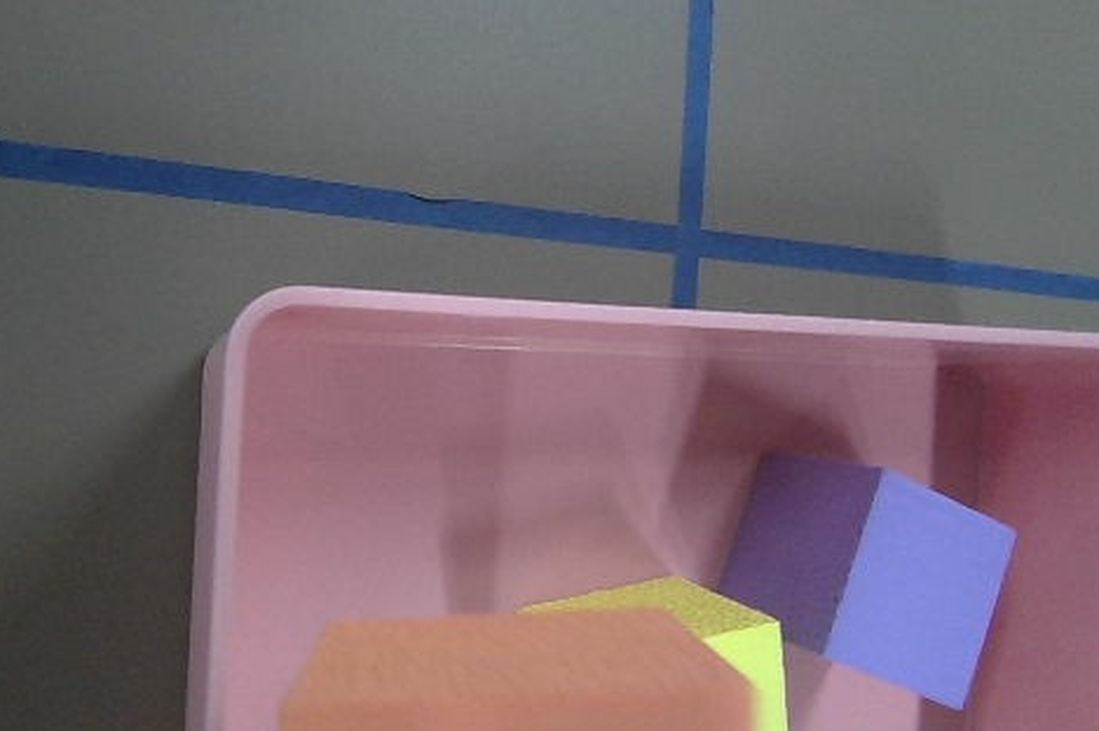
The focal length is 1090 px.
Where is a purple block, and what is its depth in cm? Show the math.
Pixel: (879, 572)
Edges: (832, 659), (904, 478)
Size in pixels = sqrt((904 - 832)^2 + (659 - 478)^2) = 195 px
True size: about 5.9 cm
Depth = focal length * true size / size in pixels = 1090 * 5.9 / 195 = 33.0 cm
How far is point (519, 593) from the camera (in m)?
0.357
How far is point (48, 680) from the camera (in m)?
0.309
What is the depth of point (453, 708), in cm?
16.2
